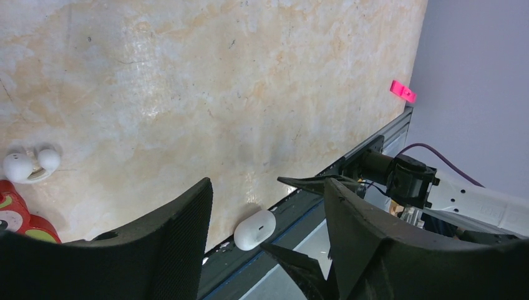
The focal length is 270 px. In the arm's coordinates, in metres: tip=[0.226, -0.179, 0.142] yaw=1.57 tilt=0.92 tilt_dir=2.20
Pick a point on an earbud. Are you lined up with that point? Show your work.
Earbud: at (19, 172)
Going straight down, the gripper lands at: (158, 133)
Offset right in the picture ≈ -0.094 m
Offset up in the picture ≈ 0.002 m
Picture right, in the arm's axes = (cos(yaw), sin(yaw)) = (cos(1.57), sin(1.57)) = (0.001, 1.000)
Picture up, in the arm's axes = (-sin(yaw), cos(yaw)) = (-1.000, 0.001)
Move = offset right × picture right + offset up × picture up = -0.094 × (0.001, 1.000) + 0.002 × (-1.000, 0.001) = (-0.002, -0.094) m
Goal = tip + move = (0.226, -0.179) + (-0.002, -0.094) = (0.224, -0.273) m
Distance to move = √((-0.002)² + (-0.094)²) = 0.094 m
Lined up (within 0.02 m)? 0.094 ≥ 0.02, so no
